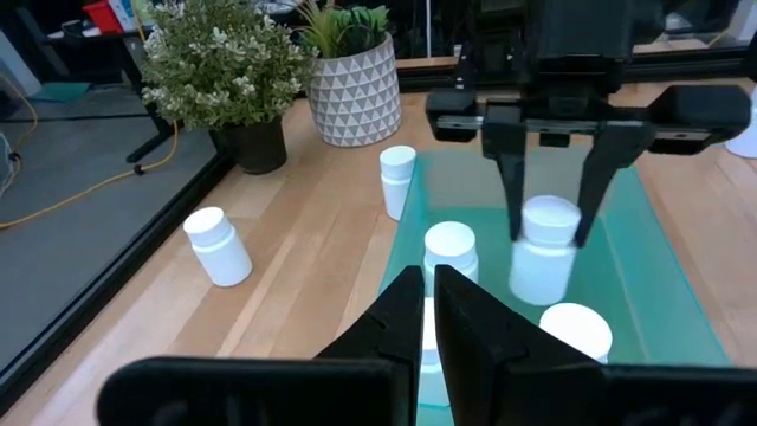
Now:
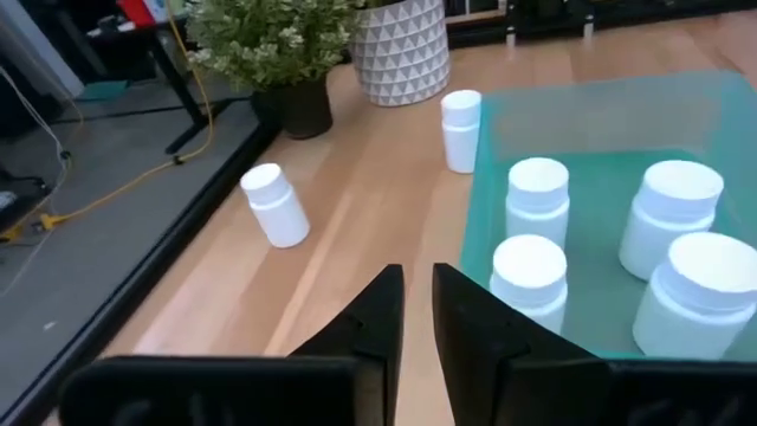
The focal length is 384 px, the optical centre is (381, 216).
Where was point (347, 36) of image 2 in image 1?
[298, 86]
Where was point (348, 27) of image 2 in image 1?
[301, 76]
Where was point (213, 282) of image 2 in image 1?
[152, 318]
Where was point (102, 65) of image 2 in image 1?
[63, 66]
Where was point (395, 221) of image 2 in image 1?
[332, 265]
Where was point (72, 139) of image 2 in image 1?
[23, 140]
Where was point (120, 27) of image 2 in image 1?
[84, 32]
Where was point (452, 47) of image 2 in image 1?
[405, 94]
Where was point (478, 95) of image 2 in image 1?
[413, 152]
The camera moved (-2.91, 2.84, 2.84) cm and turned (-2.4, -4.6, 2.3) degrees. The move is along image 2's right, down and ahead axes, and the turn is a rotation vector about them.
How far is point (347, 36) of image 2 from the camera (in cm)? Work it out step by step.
Same point in image 1: (298, 86)
Lens distortion: small
With the camera's turn undone = (298, 86) rotated by (2.4, 4.6, -2.3) degrees = (323, 73)
Disparity in y = 73 − 36 = 37 px
Pixels from centre = 73 − 216 = -143 px
Depth = (focal length × move down − pixels from centre × move ahead) ÷ disparity = (384 × 2.84 − (-143) × 2.84) ÷ 37 = (1090.56 − (-406.12)) ÷ 37 = 1496.68 ÷ 37 = 40.5 cm
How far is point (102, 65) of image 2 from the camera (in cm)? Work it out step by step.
Same point in image 1: (63, 66)
Lens distortion: small
With the camera's turn undone = (63, 66) rotated by (2.4, 4.6, -2.3) degrees = (102, 69)
Disparity in y = 69 − 65 = 4 px, too small to triangulate
Estimated depth ≈ 400.7 cm
